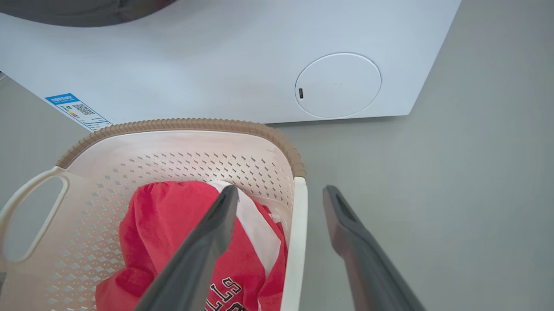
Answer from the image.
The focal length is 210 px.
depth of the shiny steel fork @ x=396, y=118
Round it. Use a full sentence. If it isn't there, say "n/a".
n/a
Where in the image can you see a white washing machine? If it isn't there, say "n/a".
x=216, y=64
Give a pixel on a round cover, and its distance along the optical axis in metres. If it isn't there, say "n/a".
x=337, y=84, 0.30 m
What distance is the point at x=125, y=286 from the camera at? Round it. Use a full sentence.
Seen from the camera, the point at x=125, y=286 lies at a depth of 0.23 m.
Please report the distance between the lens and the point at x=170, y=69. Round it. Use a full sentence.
Seen from the camera, the point at x=170, y=69 lies at a depth of 0.30 m.
